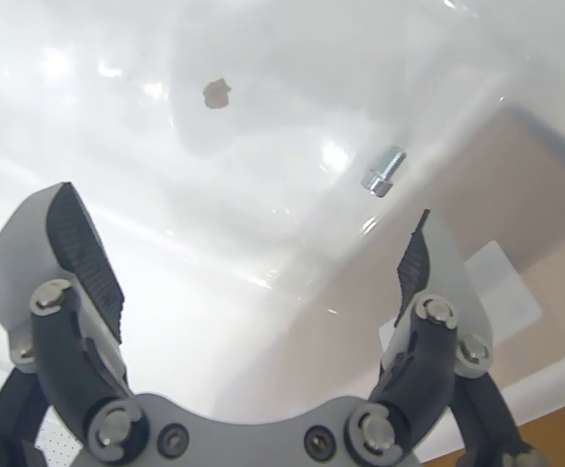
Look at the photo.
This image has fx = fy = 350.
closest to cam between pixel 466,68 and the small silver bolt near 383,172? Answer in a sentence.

Pixel 466,68 is nearer.

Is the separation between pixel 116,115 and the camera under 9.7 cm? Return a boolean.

False

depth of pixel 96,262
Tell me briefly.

9.8 cm from the camera.

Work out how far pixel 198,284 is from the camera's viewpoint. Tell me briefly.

21.8 cm, roughly.

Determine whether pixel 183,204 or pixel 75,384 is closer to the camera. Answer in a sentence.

The closer one is pixel 75,384.

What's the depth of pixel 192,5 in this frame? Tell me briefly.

Approximately 11.9 cm.

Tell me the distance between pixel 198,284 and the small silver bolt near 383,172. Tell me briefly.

approx 12.7 cm

